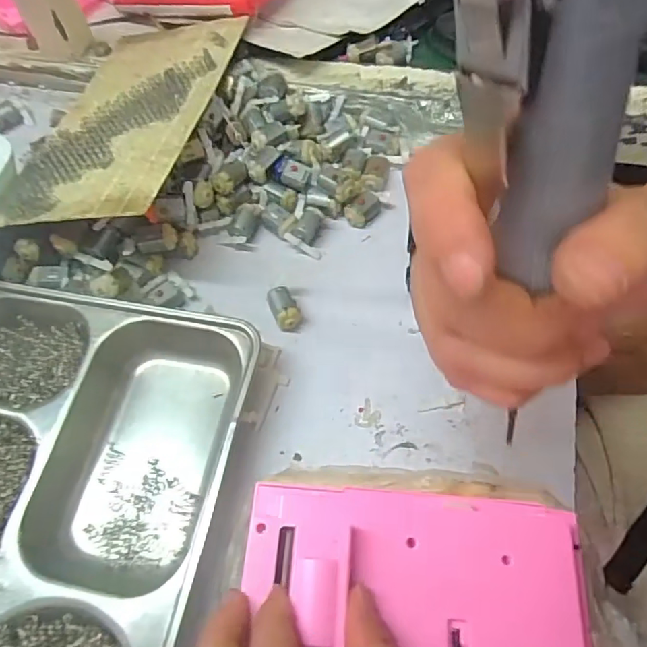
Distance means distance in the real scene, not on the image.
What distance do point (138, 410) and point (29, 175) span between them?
194 millimetres

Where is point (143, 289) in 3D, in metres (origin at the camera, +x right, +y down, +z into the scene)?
(-0.130, -0.025, 0.384)

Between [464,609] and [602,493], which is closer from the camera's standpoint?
[464,609]

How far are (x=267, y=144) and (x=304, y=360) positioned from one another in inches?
6.94

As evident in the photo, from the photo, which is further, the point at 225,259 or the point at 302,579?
the point at 225,259

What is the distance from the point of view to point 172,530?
316 mm

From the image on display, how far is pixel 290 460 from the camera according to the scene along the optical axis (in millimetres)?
332

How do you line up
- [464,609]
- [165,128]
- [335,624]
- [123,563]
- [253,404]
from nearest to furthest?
[335,624] < [464,609] < [123,563] < [253,404] < [165,128]

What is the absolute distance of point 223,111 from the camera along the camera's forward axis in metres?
0.447

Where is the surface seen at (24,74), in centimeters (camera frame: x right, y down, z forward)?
(-29.2, -24.3, 51.6)

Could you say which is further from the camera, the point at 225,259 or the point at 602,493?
the point at 225,259

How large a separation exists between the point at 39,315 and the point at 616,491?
41.6 centimetres

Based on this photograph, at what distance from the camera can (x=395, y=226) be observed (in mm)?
409

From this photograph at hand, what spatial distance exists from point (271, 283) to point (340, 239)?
0.212ft

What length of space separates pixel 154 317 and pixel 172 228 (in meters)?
0.076

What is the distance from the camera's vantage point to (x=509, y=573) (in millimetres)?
243

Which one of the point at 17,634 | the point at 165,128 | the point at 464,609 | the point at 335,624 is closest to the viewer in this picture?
the point at 335,624

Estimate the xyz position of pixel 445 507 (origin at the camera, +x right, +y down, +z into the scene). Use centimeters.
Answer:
(5.8, 8.8, 25.3)

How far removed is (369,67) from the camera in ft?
1.568

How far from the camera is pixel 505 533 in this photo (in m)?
0.250

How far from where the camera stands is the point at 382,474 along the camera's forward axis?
296 millimetres

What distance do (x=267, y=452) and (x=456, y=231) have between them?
0.781 feet

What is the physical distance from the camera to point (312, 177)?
0.409 meters
